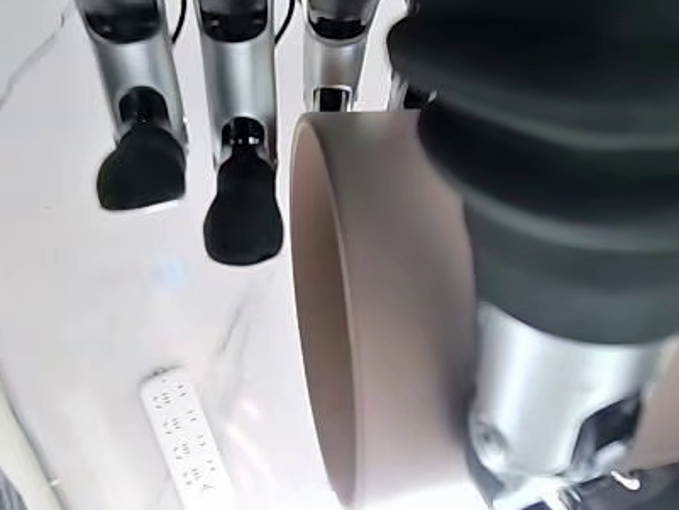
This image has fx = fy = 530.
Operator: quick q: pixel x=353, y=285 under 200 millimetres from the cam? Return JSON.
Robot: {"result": true}
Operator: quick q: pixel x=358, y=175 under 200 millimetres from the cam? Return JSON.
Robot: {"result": true}
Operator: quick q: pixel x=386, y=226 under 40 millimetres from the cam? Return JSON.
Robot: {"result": false}
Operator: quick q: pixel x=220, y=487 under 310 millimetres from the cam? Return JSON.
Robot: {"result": false}
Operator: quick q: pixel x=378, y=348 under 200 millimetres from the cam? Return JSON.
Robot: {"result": true}
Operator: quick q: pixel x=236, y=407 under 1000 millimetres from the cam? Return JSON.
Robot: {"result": true}
